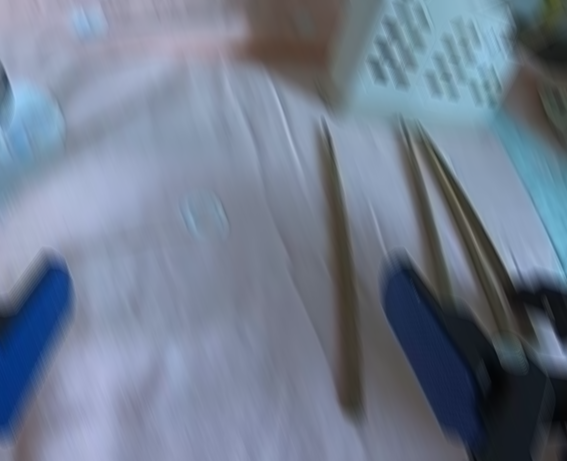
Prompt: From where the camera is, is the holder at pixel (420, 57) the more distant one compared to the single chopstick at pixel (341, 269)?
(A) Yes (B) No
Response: A

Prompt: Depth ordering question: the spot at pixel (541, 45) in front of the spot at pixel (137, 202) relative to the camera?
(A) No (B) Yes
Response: A

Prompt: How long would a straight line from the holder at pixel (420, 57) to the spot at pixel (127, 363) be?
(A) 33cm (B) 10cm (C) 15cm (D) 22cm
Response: A

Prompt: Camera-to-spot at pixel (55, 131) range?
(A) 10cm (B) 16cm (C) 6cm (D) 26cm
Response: D

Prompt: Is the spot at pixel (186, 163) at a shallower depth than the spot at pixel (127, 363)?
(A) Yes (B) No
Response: B

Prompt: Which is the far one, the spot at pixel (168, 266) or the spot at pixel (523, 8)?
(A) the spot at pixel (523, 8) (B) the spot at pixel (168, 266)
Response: A

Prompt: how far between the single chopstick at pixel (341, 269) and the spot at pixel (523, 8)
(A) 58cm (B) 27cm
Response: A

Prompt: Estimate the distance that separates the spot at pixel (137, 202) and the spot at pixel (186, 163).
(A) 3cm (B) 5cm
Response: B

